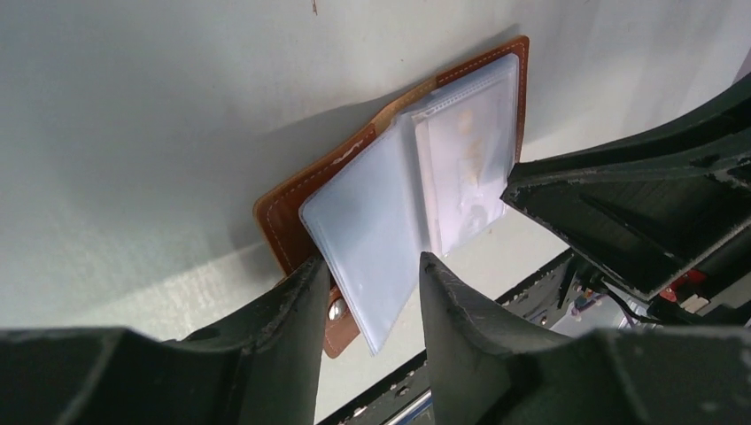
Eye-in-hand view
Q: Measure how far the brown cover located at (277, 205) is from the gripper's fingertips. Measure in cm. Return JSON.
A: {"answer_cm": 4.2}
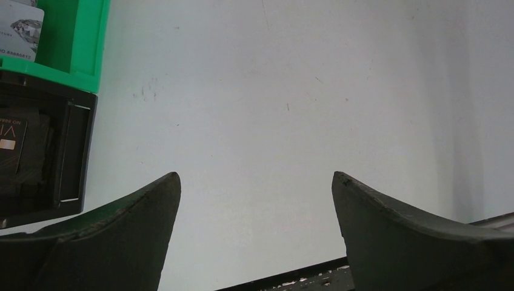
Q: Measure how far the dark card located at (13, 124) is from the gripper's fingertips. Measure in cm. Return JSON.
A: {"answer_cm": 25.4}
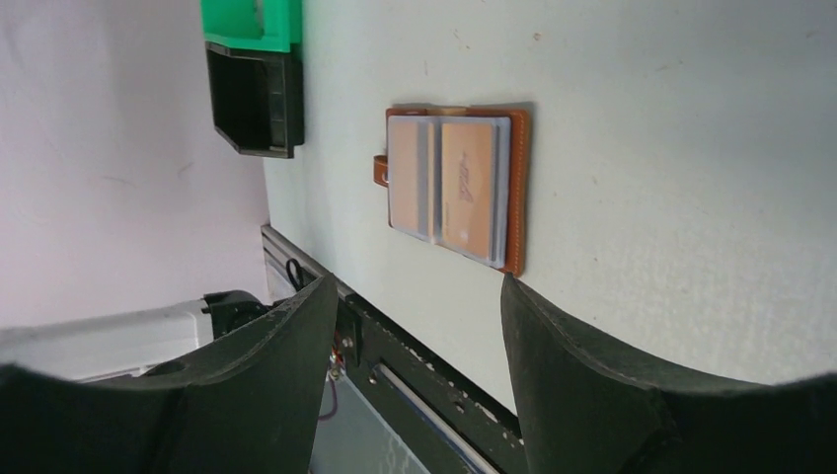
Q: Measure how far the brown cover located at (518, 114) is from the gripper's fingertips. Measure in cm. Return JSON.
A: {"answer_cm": 14.0}
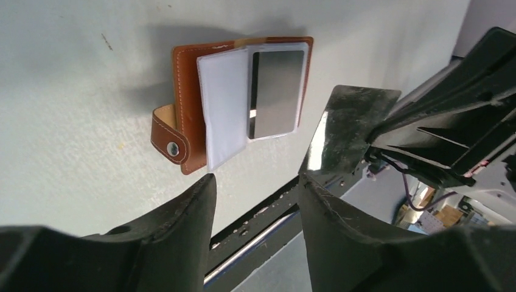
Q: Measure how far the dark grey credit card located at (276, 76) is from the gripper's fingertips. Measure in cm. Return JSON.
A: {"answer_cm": 12.7}
